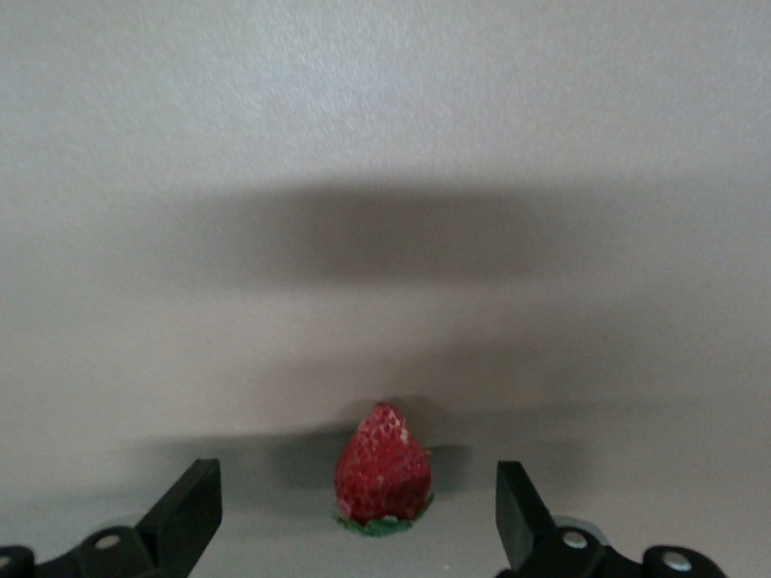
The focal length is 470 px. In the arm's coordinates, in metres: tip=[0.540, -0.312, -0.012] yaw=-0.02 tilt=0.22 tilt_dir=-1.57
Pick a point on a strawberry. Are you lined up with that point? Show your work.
Strawberry: at (381, 472)
Going straight down, the gripper lands at: (359, 470)
Gap right in the image ≈ 0.009 m
Gap up in the image ≈ 0.022 m
Image right, in the arm's axes = (cos(yaw), sin(yaw)) = (cos(-0.02), sin(-0.02)) = (1.000, -0.020)
Image up, in the arm's axes = (-sin(yaw), cos(yaw)) = (0.020, 1.000)
Move = gap right × image right + gap up × image up = 0.009 × (1.000, -0.020) + 0.022 × (0.020, 1.000) = (0.009, 0.022) m
Target = tip + move = (0.540, -0.312) + (0.009, 0.022) = (0.549, -0.290) m
Distance to move = √(0.009² + 0.022²) = 0.024 m
Lined up (within 0.02 m)? 0.024 ≥ 0.02, so no
